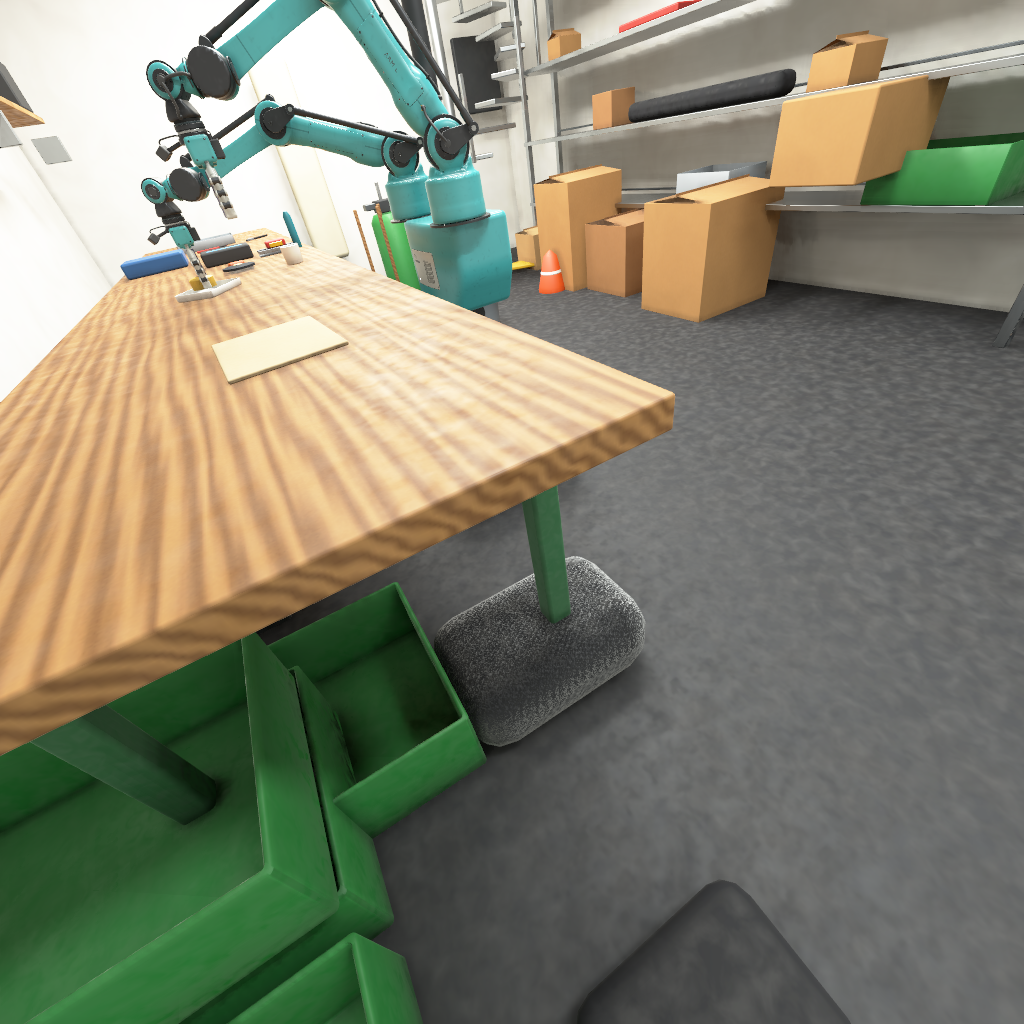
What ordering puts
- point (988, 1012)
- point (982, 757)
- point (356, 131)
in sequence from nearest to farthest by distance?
1. point (988, 1012)
2. point (982, 757)
3. point (356, 131)

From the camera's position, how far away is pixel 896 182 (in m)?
2.264

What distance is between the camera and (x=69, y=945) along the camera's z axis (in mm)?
706

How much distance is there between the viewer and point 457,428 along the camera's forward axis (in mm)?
539

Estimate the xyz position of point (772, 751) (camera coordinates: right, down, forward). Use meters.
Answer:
(0.580, 0.533, 1.009)

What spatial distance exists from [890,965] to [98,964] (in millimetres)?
1247

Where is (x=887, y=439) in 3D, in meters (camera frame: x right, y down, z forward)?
(1.483, -0.286, 1.790)

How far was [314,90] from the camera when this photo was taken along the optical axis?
4.427 meters

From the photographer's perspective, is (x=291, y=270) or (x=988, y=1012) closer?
(x=988, y=1012)

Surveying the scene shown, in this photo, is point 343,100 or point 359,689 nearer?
point 359,689

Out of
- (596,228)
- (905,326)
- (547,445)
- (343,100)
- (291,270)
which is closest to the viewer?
(547,445)

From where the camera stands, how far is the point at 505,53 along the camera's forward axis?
13.078ft

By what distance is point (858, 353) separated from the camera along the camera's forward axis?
2372 millimetres

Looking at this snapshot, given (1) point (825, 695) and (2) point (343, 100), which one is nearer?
(1) point (825, 695)

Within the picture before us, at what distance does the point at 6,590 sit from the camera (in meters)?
0.426

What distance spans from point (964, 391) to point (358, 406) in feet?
8.453

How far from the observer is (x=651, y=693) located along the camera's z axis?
115.1cm

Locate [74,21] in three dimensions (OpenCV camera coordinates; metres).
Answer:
(-3.437, -3.854, 3.561)

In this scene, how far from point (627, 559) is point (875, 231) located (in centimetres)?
298.3

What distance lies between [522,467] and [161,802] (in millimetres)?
859

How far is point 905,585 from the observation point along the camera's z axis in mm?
1279

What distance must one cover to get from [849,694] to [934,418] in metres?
1.452

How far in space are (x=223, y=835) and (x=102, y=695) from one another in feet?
2.064
